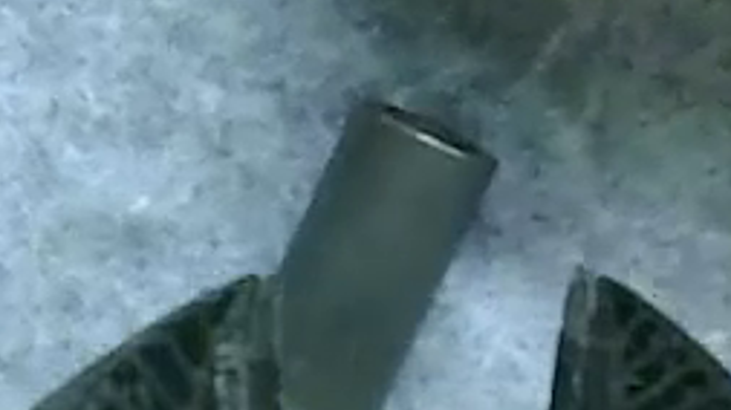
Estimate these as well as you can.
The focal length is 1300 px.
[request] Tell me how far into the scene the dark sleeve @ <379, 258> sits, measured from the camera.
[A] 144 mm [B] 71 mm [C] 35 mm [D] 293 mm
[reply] [A] 144 mm
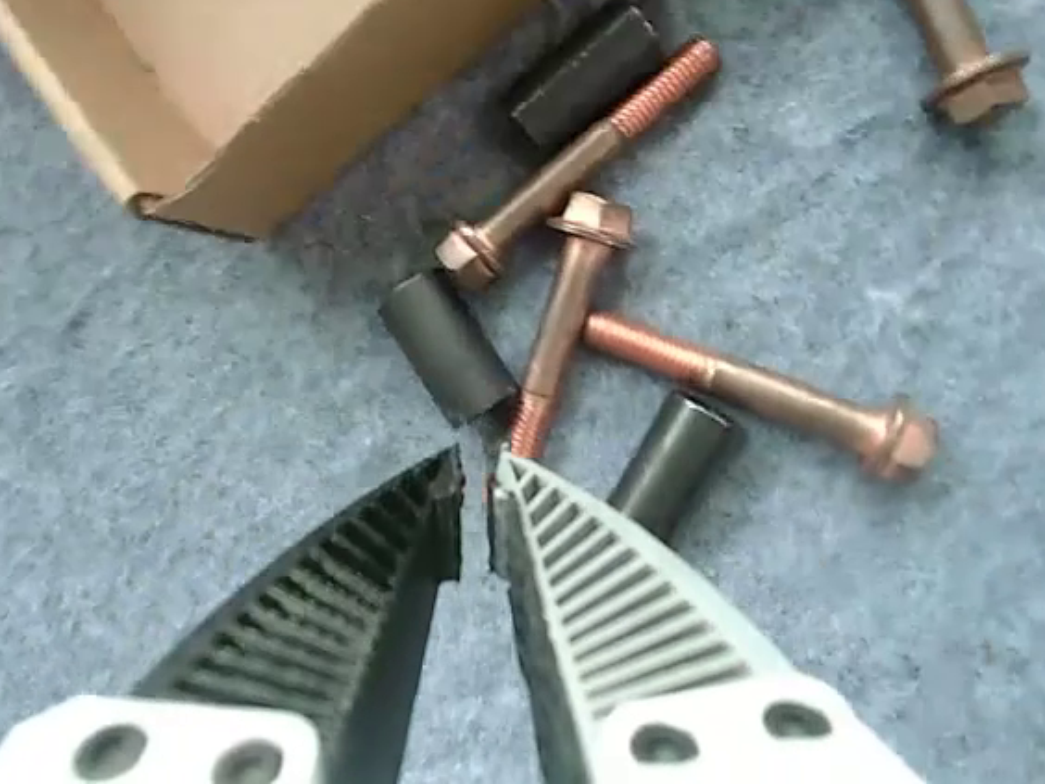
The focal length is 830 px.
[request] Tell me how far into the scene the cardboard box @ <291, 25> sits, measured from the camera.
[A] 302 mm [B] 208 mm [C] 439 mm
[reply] [B] 208 mm
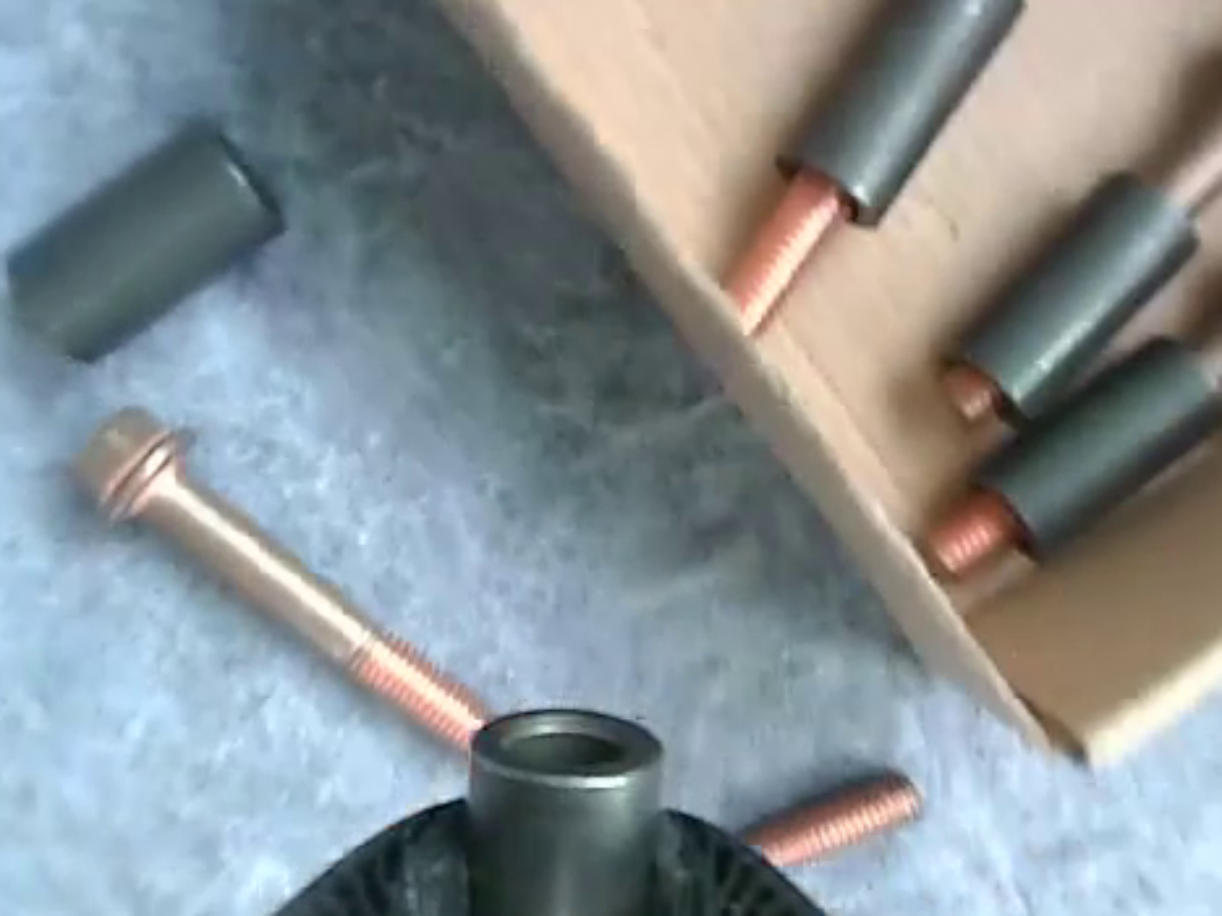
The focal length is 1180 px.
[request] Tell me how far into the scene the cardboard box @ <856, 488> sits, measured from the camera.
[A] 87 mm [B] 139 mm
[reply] [B] 139 mm
